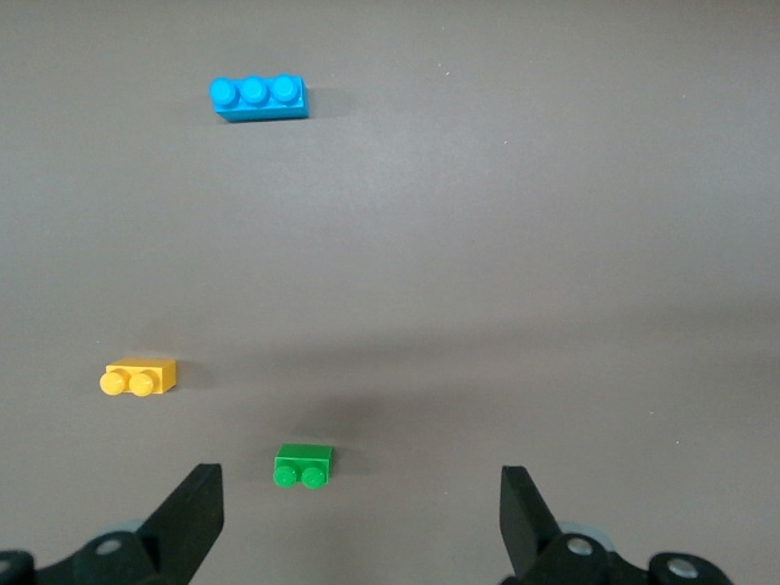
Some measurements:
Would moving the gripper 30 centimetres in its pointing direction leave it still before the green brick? yep
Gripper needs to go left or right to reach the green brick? left
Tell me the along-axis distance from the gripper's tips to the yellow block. approx. 35 centimetres
